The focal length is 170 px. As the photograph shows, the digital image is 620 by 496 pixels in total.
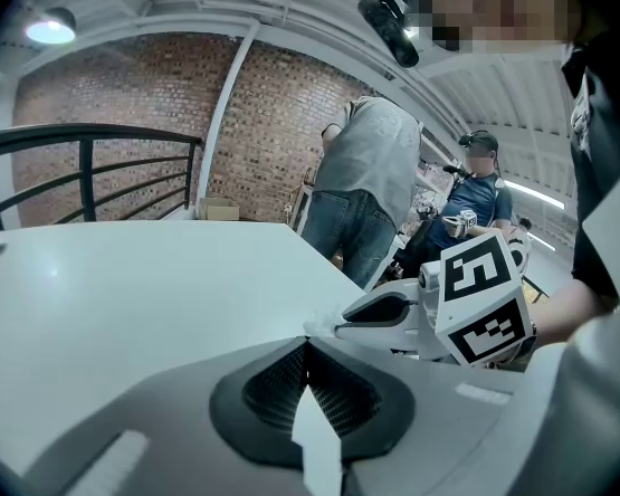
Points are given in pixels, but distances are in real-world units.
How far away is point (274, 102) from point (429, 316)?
8.085 feet

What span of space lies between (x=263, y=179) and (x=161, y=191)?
56.83 inches

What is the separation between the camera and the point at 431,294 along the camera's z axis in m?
0.137

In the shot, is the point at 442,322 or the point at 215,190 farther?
the point at 215,190

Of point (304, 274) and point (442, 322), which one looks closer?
point (442, 322)

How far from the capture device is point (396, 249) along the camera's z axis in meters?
0.951

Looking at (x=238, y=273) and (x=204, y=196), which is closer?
(x=238, y=273)

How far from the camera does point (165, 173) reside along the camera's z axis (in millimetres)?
1749

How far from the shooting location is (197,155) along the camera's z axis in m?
1.763

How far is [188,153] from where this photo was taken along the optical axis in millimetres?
1716

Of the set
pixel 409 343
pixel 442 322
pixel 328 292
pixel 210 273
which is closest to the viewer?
pixel 442 322

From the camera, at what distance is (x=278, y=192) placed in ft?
7.426

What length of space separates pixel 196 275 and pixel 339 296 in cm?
23.0

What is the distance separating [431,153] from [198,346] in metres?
2.793

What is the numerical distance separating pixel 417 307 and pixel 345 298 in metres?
0.144

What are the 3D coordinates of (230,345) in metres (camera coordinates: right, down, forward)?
(-0.082, 0.101, 0.149)

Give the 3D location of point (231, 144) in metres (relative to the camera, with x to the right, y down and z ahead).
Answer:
(-0.957, -1.290, 1.817)

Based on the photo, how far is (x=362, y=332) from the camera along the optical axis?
16.5 cm

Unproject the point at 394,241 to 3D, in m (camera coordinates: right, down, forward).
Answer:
(0.516, -0.041, 0.968)

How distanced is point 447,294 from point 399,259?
1963 millimetres

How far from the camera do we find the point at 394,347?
0.454 feet

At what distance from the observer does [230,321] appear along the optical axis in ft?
0.573

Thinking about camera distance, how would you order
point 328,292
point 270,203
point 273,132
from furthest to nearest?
point 270,203 → point 273,132 → point 328,292
